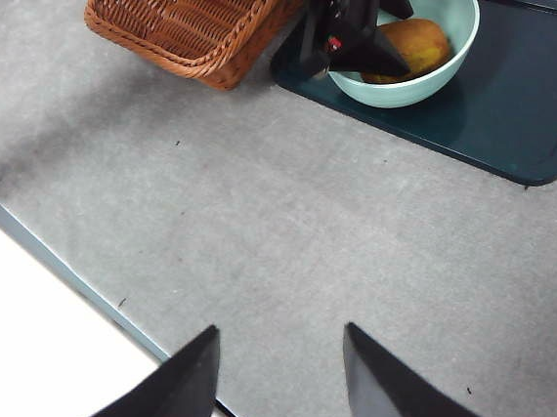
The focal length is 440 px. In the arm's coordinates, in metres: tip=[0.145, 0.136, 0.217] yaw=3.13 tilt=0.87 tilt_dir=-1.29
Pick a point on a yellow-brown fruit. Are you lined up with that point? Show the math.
Yellow-brown fruit: pixel (410, 47)
Going straight down, the gripper lands at: (371, 402)
Error right in the image: about 0.056 m
Error up in the image: about 0.248 m
Image right, in the arm's axes = (cos(yaw), sin(yaw)) = (cos(3.13), sin(3.13)) = (-1.000, 0.012)
Image up, in the arm's axes = (-sin(yaw), cos(yaw)) = (-0.012, -1.000)
Move = error right * image right + error up * image up = 0.056 * (-1.000, 0.012) + 0.248 * (-0.012, -1.000) = (-0.059, -0.247) m
Goal = tip + move = (0.145, 0.136) + (-0.059, -0.247) = (0.086, -0.111) m
Distance to move = sqrt((-0.059)^2 + (-0.247)^2) = 0.254 m
Lined up (within 0.02 m)? 0.254 >= 0.02, so no
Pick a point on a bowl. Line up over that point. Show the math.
Bowl: pixel (399, 95)
Going straight down, the gripper lands at: (371, 402)
Error right in the image: about 0.043 m
Error up in the image: about 0.208 m
Image right, in the arm's axes = (cos(yaw), sin(yaw)) = (cos(3.13), sin(3.13)) = (-1.000, 0.012)
Image up, in the arm's axes = (-sin(yaw), cos(yaw)) = (-0.012, -1.000)
Move = error right * image right + error up * image up = 0.043 * (-1.000, 0.012) + 0.208 * (-0.012, -1.000) = (-0.045, -0.207) m
Goal = tip + move = (0.145, 0.136) + (-0.045, -0.207) = (0.100, -0.071) m
Distance to move = sqrt((-0.045)^2 + (-0.207)^2) = 0.212 m
Lined up to begin with (within 0.02 m)? 0.212 >= 0.02, so no
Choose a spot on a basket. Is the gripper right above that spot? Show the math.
Basket: pixel (189, 33)
Going straight down, the gripper lands at: (371, 402)
Error right in the image: about -0.160 m
Error up in the image: about 0.368 m
Image right, in the arm's axes = (cos(yaw), sin(yaw)) = (cos(3.13), sin(3.13)) = (-1.000, 0.012)
Image up, in the arm's axes = (-sin(yaw), cos(yaw)) = (-0.012, -1.000)
Move = error right * image right + error up * image up = -0.160 * (-1.000, 0.012) + 0.368 * (-0.012, -1.000) = (0.156, -0.370) m
Goal = tip + move = (0.145, 0.136) + (0.156, -0.370) = (0.301, -0.234) m
Distance to move = sqrt(0.156^2 + (-0.370)^2) = 0.402 m
Lined up (within 0.02 m)? 0.402 >= 0.02, so no
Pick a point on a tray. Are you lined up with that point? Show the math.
Tray: pixel (516, 108)
Going straight down, the gripper lands at: (371, 402)
Error right in the image: about 0.128 m
Error up in the image: about 0.210 m
Image right, in the arm's axes = (cos(yaw), sin(yaw)) = (cos(3.13), sin(3.13)) = (-1.000, 0.012)
Image up, in the arm's axes = (-sin(yaw), cos(yaw)) = (-0.012, -1.000)
Move = error right * image right + error up * image up = 0.128 * (-1.000, 0.012) + 0.210 * (-0.012, -1.000) = (-0.131, -0.208) m
Goal = tip + move = (0.145, 0.136) + (-0.131, -0.208) = (0.014, -0.072) m
Distance to move = sqrt((-0.131)^2 + (-0.208)^2) = 0.246 m
Lined up (within 0.02 m)? 0.246 >= 0.02, so no
